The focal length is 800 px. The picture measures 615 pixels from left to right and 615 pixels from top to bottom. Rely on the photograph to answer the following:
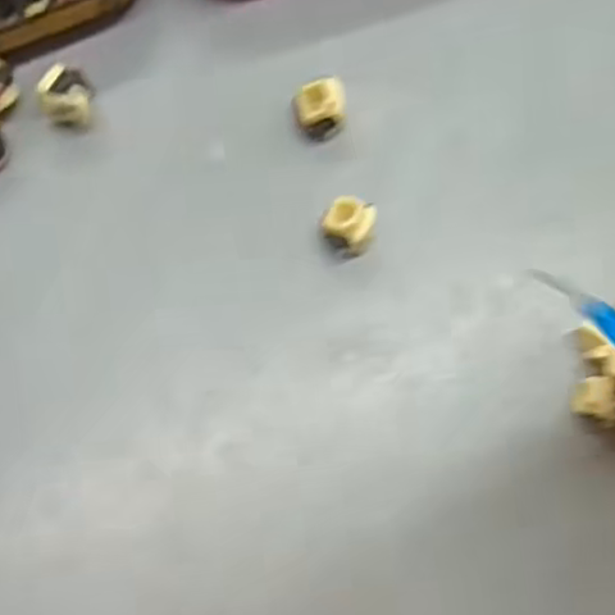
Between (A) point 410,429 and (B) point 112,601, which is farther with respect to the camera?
(A) point 410,429

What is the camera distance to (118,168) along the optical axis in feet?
0.855

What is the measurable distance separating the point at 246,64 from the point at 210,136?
29 mm

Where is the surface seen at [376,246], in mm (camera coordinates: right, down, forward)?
(22, -19, 259)

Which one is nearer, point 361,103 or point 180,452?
point 180,452

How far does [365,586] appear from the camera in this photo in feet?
0.742

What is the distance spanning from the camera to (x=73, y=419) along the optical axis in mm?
238

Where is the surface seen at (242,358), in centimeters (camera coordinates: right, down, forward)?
(-2.0, 1.6, 24.7)

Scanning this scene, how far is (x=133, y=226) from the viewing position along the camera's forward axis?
256mm

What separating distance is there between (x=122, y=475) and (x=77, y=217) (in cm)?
8.2

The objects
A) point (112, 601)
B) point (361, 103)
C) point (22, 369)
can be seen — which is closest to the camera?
point (112, 601)

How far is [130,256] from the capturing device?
253 mm

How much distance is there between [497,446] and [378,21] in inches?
5.91

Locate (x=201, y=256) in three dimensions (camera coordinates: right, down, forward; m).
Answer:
(-0.033, -0.015, 0.255)

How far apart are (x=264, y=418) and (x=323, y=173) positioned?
0.082 m

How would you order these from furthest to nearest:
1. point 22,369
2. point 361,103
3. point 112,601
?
point 361,103
point 22,369
point 112,601

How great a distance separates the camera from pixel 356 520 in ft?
0.767

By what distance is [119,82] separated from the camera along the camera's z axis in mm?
269

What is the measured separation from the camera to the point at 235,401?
9.56 inches

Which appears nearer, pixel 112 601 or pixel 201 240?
pixel 112 601

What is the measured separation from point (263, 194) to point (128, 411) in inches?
3.20

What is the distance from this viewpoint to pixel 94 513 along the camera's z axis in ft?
0.751

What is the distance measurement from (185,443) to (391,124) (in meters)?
0.124
